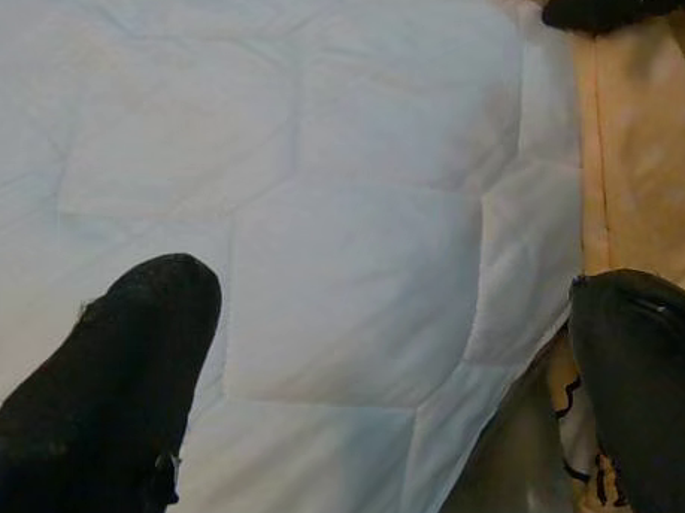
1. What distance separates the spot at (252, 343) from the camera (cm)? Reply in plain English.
The spot at (252, 343) is at a depth of 27.5 centimetres.
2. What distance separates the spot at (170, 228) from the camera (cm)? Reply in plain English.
The spot at (170, 228) is at a depth of 29.7 centimetres.
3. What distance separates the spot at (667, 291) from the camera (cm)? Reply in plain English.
The spot at (667, 291) is at a depth of 8.4 centimetres.
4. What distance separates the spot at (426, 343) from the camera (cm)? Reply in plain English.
The spot at (426, 343) is at a depth of 29.2 centimetres.
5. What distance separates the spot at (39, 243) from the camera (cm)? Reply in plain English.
The spot at (39, 243) is at a depth of 29.9 centimetres.
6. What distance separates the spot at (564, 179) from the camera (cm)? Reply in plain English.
The spot at (564, 179) is at a depth of 31.7 centimetres.
